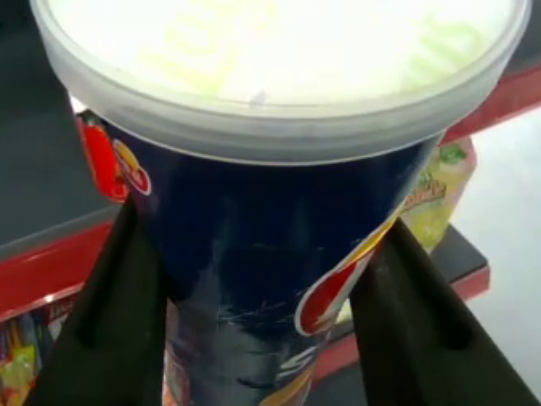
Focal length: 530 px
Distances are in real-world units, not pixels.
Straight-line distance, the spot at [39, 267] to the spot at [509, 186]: 1638 millimetres.
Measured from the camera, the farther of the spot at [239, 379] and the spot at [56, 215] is the spot at [56, 215].
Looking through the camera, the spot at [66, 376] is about 69 millimetres away.
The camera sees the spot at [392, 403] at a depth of 84 millimetres.
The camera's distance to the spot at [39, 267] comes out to 327 millimetres.
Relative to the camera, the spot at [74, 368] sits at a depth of 70 millimetres.
